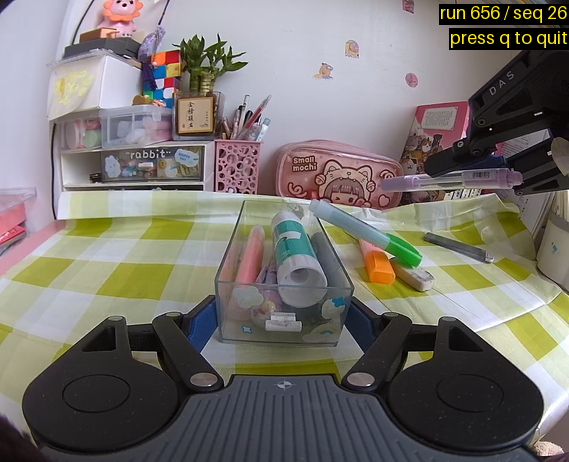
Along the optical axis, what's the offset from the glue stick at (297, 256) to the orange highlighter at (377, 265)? 77 millimeters
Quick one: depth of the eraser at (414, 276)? 220 millimeters
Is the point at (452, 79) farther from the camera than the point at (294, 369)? Yes
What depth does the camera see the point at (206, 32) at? 354 millimeters
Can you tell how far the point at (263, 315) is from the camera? 133 millimeters
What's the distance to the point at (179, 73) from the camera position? 341 millimeters
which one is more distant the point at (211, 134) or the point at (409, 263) The point at (211, 134)
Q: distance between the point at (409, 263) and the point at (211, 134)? 330 millimeters
